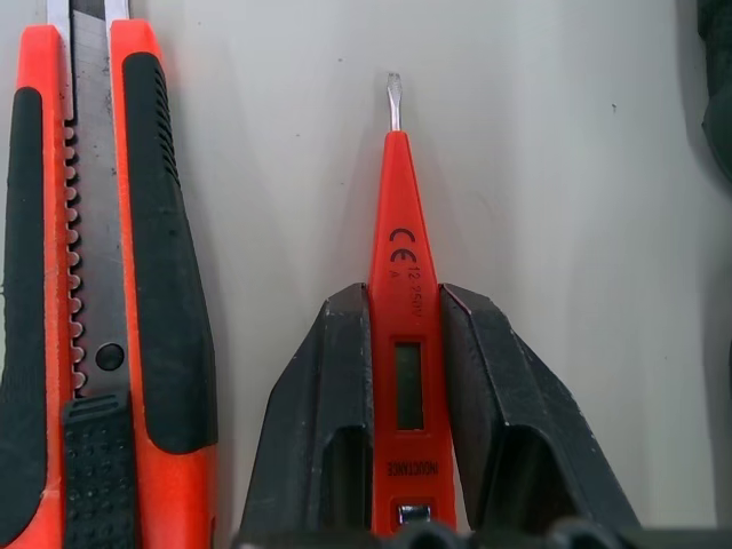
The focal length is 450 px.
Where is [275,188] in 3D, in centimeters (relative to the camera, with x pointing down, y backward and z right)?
(-2.1, -10.5, -2.1)

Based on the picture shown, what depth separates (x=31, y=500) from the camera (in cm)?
7.5

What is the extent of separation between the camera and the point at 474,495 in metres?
0.069

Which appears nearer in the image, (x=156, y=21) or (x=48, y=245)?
(x=48, y=245)

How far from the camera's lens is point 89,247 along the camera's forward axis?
93 mm

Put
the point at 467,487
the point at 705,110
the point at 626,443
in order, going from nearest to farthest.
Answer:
1. the point at 467,487
2. the point at 626,443
3. the point at 705,110

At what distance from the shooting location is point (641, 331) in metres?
0.103

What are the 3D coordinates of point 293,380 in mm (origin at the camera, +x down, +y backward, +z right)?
(16, -68, -11)

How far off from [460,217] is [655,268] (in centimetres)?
4.9

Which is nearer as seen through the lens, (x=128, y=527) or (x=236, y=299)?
(x=128, y=527)

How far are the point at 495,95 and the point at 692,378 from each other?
0.270 feet

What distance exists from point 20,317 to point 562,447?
3.78 inches

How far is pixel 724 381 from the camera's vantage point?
0.101 m

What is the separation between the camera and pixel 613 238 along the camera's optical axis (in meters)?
0.109

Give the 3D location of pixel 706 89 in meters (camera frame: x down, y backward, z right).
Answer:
(-0.050, -0.120, 0.092)

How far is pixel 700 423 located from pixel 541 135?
77mm

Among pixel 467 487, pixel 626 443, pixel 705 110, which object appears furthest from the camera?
pixel 705 110

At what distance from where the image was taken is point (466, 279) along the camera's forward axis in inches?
4.08

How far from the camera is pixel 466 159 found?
111 millimetres

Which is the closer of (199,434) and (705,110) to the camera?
(199,434)

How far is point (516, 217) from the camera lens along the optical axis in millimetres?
109

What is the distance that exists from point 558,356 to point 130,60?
0.382 ft

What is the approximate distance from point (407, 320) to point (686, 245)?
0.247ft
